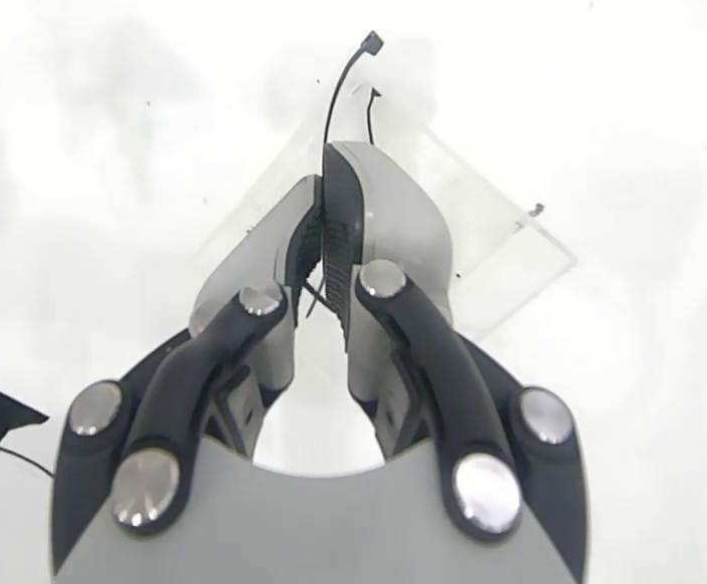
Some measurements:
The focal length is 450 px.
The photo places point (598, 334) at a depth of 198 millimeters.
The vector from point (598, 334) to point (529, 218) has a length of 55 millimeters.
The real-world distance between point (673, 439) and point (9, 523) is approximately 1833 millimeters.
In the depth comparison of point (344, 469) and point (596, 301), the closer one is point (596, 301).
Between point (529, 218) and point (461, 62), the nearer to the camera turns out to be point (461, 62).
As the crow flies, point (461, 62) to point (596, 301) is 108 millimeters.
Point (9, 523) has a depth from the camera of 1495 millimeters.
